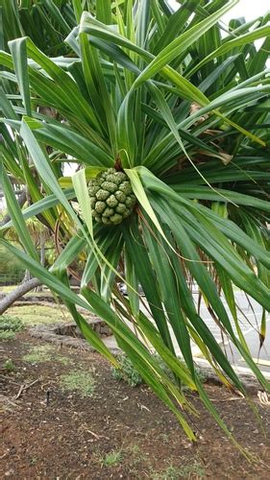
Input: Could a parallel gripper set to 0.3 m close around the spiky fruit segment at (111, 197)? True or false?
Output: True.
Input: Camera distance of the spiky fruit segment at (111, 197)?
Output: 2.11 m.
